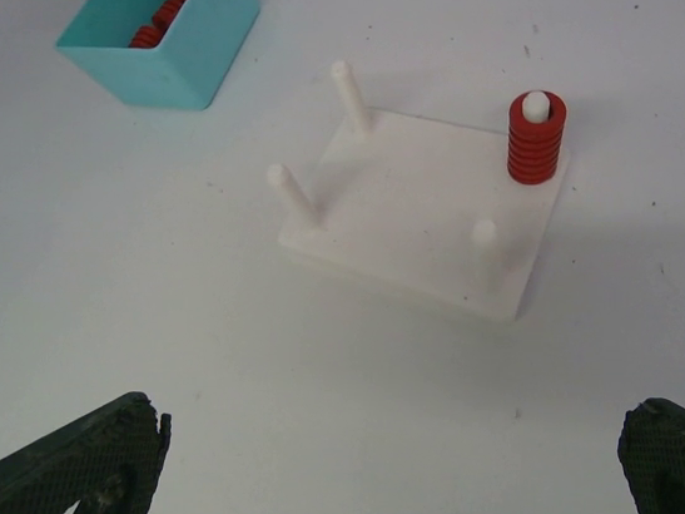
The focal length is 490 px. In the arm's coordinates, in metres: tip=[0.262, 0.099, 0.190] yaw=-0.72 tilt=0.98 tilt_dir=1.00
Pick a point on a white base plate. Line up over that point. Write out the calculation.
White base plate: at (401, 194)
Going straight down, the gripper lands at: (462, 483)
Gap right in the picture ≈ -0.025 m
Gap up in the picture ≈ 0.176 m
Picture right, in the arm's axes = (cos(yaw), sin(yaw)) = (cos(-0.72), sin(-0.72)) = (0.752, -0.659)
Picture up, in the arm's axes = (-sin(yaw), cos(yaw)) = (0.659, 0.752)
Move = gap right × picture right + gap up × picture up = -0.025 × (0.752, -0.659) + 0.176 × (0.659, 0.752) = (0.097, 0.149) m
Target = tip + move = (0.262, 0.099) + (0.097, 0.149) = (0.359, 0.248) m
Length of the move = √(0.097² + 0.149²) = 0.178 m
Lined up before moving (within 0.02 m)? 0.178 ≥ 0.02, so no
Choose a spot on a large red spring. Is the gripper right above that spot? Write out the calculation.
Large red spring: at (535, 142)
Going straight down, the gripper lands at: (462, 483)
Gap right in the picture ≈ 0.059 m
Gap up in the picture ≈ 0.169 m
Picture right, in the arm's axes = (cos(yaw), sin(yaw)) = (cos(-0.72), sin(-0.72)) = (0.752, -0.659)
Picture up, in the arm's axes = (-sin(yaw), cos(yaw)) = (0.659, 0.752)
Move = gap right × picture right + gap up × picture up = 0.059 × (0.752, -0.659) + 0.169 × (0.659, 0.752) = (0.156, 0.088) m
Target = tip + move = (0.262, 0.099) + (0.156, 0.088) = (0.418, 0.187) m
Length of the move = √(0.156² + 0.088²) = 0.179 m
Lined up (within 0.02 m)? 0.179 ≥ 0.02, so no
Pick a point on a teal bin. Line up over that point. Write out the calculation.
Teal bin: at (180, 73)
Going straight down, the gripper lands at: (462, 483)
Gap right in the picture ≈ -0.194 m
Gap up in the picture ≈ 0.294 m
Picture right, in the arm's axes = (cos(yaw), sin(yaw)) = (cos(-0.72), sin(-0.72)) = (0.752, -0.659)
Picture up, in the arm's axes = (-sin(yaw), cos(yaw)) = (0.659, 0.752)
Move = gap right × picture right + gap up × picture up = -0.194 × (0.752, -0.659) + 0.294 × (0.659, 0.752) = (0.048, 0.349) m
Target = tip + move = (0.262, 0.099) + (0.048, 0.349) = (0.310, 0.448) m
Length of the move = √(0.048² + 0.349²) = 0.352 m
Lined up before moving (within 0.02 m)? 0.352 ≥ 0.02, so no
